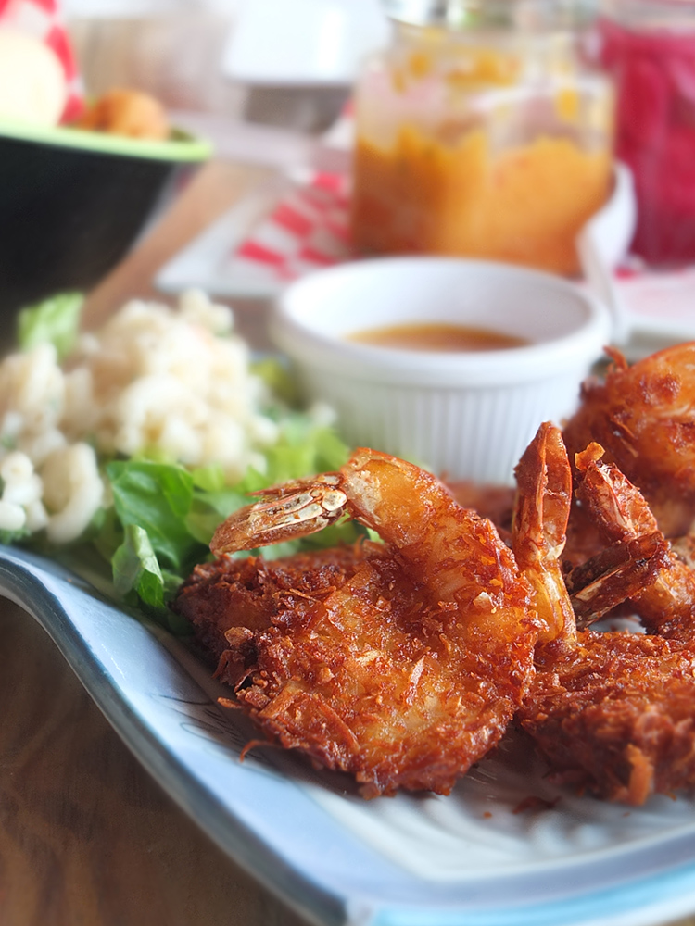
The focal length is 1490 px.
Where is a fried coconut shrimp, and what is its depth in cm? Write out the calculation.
Location: (371, 627)
Endpoints: (221, 530), (510, 716)
Size in the image = sqrt((510 - 221)**2 + (716 - 530)**2) = 344 px
True size ~ 6.0 cm
Distance = focal length * true size / size in the image = 1490 * 6.0 / 344 = 26.0 cm
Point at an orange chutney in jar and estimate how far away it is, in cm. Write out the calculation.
Location: (479, 154)
Endpoints: (355, 154), (611, 156)
Size in the image = sqrt((611 - 355)**2 + (156 - 154)**2) = 256 px
True size ~ 7.9 cm
Distance = focal length * true size / size in the image = 1490 * 7.9 / 256 = 46.0 cm
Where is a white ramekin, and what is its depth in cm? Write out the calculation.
Location: (442, 385)
Endpoints: (272, 338), (587, 371)
Size in the image = sqrt((587 - 272)**2 + (371 - 338)**2) = 317 px
True size ~ 7.9 cm
Distance = focal length * true size / size in the image = 1490 * 7.9 / 317 = 37.1 cm
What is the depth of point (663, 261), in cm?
50.2
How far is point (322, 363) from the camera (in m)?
0.368
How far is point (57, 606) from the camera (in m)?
0.267
